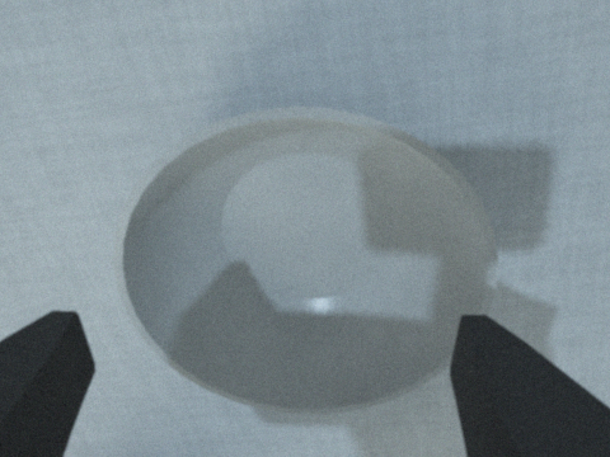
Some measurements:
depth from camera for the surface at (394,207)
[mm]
199mm
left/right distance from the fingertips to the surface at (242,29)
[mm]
15mm to the left
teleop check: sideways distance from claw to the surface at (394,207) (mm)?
37mm to the right
